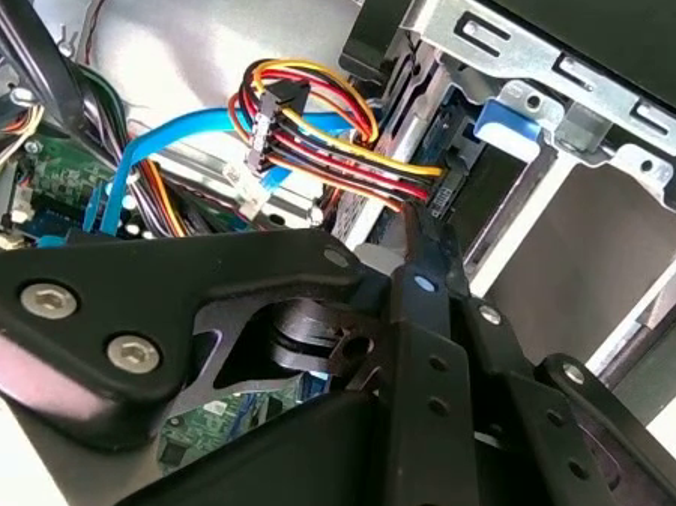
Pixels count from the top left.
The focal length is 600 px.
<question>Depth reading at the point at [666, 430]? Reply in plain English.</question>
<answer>Its depth is about 15.9 inches.</answer>
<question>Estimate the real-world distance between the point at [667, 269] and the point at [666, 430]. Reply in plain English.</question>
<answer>Approximately 12.3 inches.</answer>
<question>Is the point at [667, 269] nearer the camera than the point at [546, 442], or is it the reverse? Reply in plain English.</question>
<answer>I'd say the point at [546, 442].</answer>
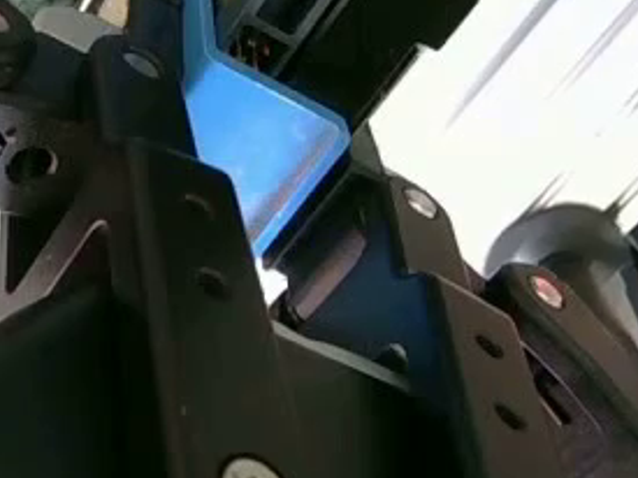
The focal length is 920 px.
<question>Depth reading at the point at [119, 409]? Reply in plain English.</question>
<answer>Its depth is about 3.0 inches.</answer>
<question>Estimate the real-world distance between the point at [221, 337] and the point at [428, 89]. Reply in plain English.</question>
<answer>Approximately 16.8 inches.</answer>
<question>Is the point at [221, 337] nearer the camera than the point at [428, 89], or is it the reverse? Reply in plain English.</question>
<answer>I'd say the point at [221, 337].</answer>
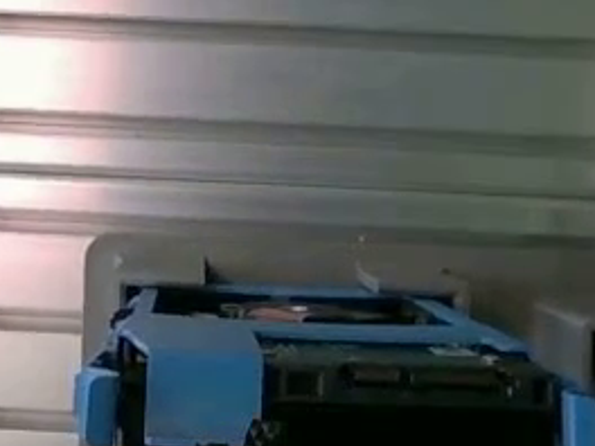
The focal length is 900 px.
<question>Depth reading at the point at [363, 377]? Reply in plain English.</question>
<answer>Its depth is about 8.4 inches.</answer>
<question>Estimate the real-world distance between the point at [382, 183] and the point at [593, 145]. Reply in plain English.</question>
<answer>Approximately 3.4 inches.</answer>
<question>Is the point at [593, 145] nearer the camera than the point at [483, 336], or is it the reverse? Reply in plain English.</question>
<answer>I'd say the point at [483, 336].</answer>
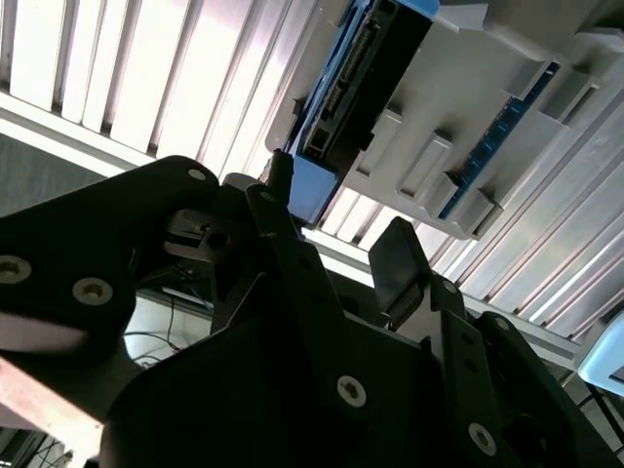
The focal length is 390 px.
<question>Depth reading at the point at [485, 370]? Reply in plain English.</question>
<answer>Its depth is about 3.5 inches.</answer>
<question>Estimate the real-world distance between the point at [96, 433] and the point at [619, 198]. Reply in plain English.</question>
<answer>Approximately 16.6 inches.</answer>
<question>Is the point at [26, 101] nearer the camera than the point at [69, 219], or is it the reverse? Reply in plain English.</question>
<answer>I'd say the point at [69, 219].</answer>
